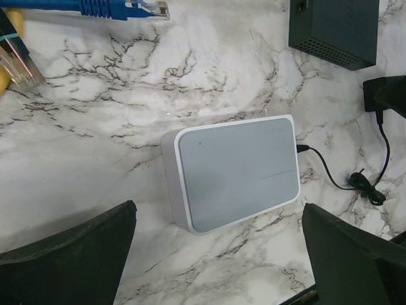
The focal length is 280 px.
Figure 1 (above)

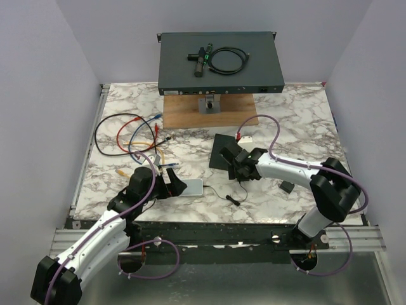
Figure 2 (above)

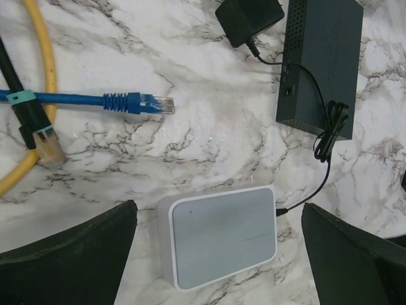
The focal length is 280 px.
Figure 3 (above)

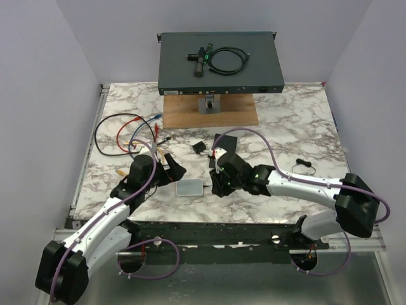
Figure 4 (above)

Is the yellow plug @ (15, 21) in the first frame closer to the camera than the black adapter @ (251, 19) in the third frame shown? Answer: yes
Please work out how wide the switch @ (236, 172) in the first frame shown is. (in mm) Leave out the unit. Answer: 69
